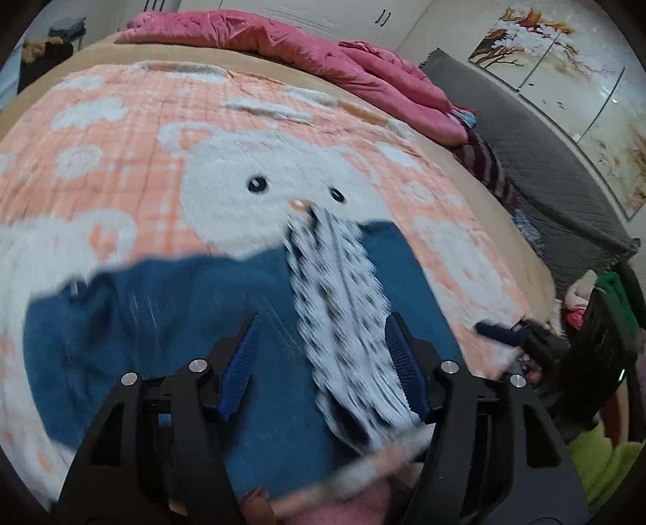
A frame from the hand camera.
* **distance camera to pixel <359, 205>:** 13.6in
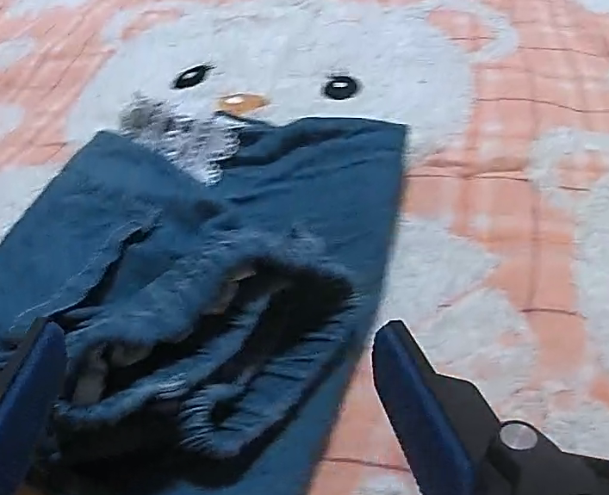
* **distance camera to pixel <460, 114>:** 12.2in
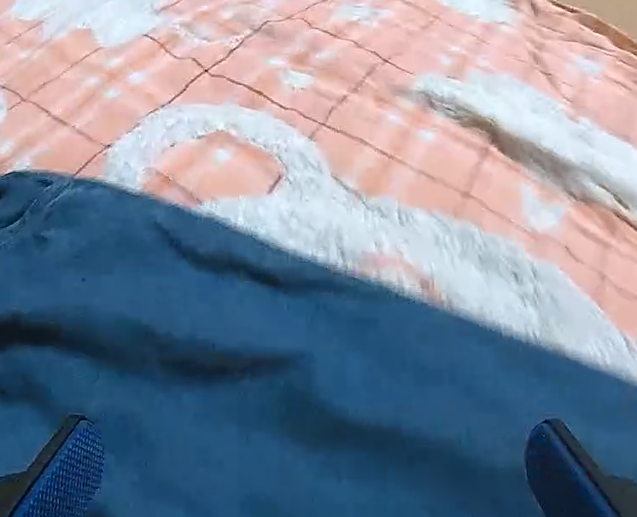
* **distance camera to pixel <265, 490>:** 5.6in
